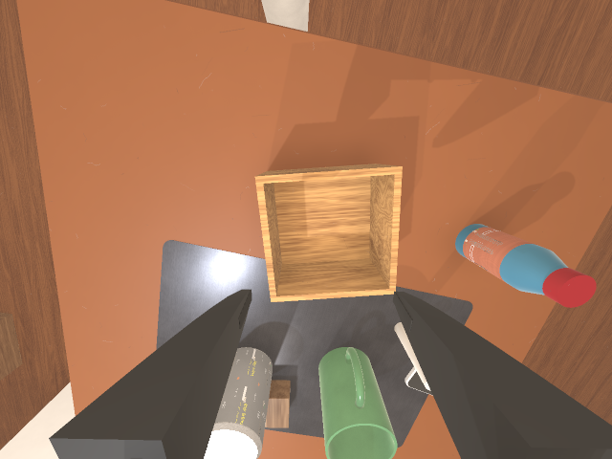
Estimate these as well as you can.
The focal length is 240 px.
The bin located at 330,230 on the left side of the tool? No
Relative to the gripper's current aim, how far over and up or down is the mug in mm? 42 millimetres right / 190 millimetres down
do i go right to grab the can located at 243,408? No
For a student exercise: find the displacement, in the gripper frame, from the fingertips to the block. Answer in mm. 51 millimetres left / 264 millimetres down / 117 millimetres forward
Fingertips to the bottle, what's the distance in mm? 202 millimetres
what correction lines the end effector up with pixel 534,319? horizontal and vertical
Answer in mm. 321 millimetres right / 147 millimetres down
